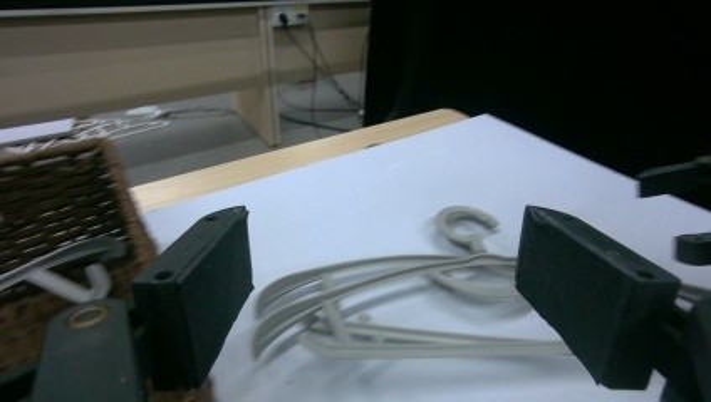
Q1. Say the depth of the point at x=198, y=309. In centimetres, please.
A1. About 7.2 cm.

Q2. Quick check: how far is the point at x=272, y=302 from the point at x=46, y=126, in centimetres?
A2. About 212.6 cm.

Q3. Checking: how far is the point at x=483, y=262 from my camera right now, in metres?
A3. About 0.368 m.

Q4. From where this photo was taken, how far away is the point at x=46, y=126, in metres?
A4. About 1.790 m.

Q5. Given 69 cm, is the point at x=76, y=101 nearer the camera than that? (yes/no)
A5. No.

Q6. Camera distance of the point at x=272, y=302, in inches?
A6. About 12.5 in.

